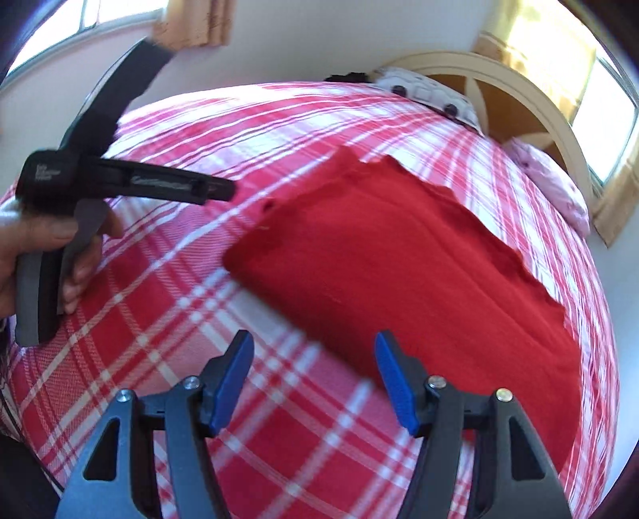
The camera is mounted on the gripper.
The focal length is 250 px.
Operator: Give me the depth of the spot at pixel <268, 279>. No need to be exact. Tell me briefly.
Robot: Estimated at 156 millimeters.
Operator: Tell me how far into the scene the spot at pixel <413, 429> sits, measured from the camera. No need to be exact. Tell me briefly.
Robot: The depth is 60 millimeters.
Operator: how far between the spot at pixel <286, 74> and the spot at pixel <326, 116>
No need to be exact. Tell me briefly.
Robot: It comes to 1382 millimeters.
